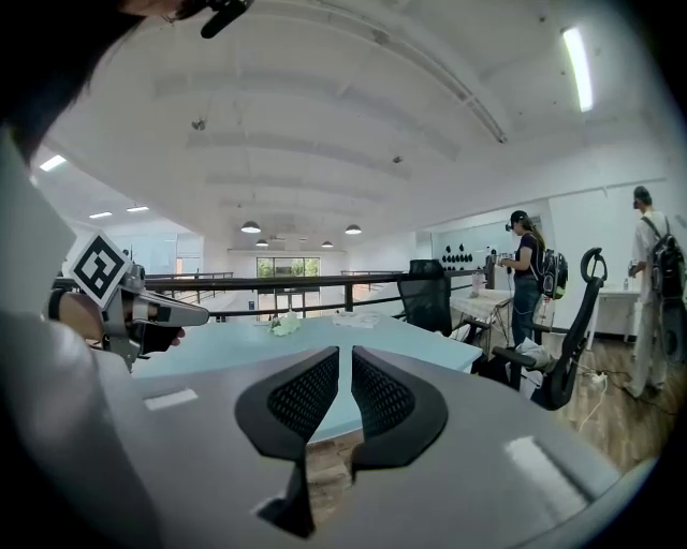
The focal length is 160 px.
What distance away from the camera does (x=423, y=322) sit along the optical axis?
1.246 metres

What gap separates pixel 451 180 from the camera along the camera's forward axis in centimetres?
322.3

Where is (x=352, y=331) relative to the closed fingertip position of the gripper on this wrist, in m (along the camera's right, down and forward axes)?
(0.056, 0.274, 0.670)

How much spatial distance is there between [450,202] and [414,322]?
3489 mm

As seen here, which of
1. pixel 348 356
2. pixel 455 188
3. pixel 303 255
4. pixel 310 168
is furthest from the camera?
pixel 303 255

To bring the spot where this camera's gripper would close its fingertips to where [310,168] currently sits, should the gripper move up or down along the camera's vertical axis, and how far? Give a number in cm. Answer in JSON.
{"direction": "up", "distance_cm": 259.1}

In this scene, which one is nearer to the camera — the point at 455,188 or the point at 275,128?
the point at 275,128

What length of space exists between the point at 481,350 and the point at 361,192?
528.7cm

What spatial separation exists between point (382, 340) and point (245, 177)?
195.04 inches

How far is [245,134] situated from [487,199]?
5.035m

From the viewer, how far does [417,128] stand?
2367 millimetres

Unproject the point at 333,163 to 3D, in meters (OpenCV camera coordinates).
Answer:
(-0.235, -2.584, 3.654)

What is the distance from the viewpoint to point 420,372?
0.068 metres

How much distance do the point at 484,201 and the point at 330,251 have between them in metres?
5.787

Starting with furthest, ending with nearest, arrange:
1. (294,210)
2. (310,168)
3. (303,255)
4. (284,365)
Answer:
(303,255) → (294,210) → (310,168) → (284,365)

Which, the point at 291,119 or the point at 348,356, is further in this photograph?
the point at 291,119

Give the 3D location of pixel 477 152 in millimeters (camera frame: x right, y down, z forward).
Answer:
(2938, -2495, 2483)

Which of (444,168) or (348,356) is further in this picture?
(444,168)

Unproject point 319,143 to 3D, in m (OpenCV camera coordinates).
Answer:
(-0.504, -2.671, 2.987)

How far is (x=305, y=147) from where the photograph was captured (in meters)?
3.069

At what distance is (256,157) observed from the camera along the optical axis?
310.8 cm

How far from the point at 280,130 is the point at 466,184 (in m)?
4.095

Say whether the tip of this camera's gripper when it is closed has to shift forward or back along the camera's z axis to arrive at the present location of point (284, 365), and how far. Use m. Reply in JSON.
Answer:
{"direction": "back", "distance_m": 0.029}

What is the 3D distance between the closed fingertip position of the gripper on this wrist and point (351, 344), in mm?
589

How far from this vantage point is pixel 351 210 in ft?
20.074

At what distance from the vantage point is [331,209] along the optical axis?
19.055 ft

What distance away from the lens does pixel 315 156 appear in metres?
3.362
